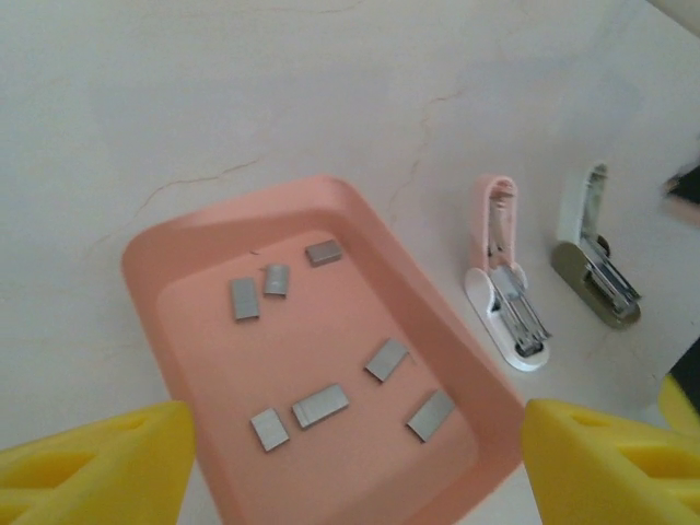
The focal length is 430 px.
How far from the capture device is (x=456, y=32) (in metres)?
0.479

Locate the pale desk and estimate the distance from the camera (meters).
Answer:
[219, 86], 0.356 meters

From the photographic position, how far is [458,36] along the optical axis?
473 millimetres

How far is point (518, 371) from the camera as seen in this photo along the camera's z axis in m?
0.246

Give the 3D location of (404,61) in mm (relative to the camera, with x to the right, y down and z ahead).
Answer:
(53, -198, 425)

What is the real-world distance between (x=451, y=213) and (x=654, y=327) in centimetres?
15.3

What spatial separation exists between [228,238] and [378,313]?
0.097m

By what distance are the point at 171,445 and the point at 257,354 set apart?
0.145 metres

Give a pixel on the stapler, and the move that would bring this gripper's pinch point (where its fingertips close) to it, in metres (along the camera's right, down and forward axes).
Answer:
(503, 282), offset (0.089, -0.022, 0.161)

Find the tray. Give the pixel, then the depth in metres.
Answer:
(149,273), 0.222 metres

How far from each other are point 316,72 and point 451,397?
30.5 cm

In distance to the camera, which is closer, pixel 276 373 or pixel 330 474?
pixel 330 474

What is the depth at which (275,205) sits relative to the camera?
24.9cm

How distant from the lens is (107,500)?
0.209 feet

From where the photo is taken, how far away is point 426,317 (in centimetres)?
22.7

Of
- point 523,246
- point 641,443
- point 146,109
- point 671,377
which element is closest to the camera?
point 641,443

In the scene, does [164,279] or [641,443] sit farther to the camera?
[164,279]

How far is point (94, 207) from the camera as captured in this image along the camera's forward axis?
26.6 centimetres

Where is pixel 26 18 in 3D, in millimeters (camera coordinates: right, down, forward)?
(-281, -212, 371)

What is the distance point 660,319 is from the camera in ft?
0.934
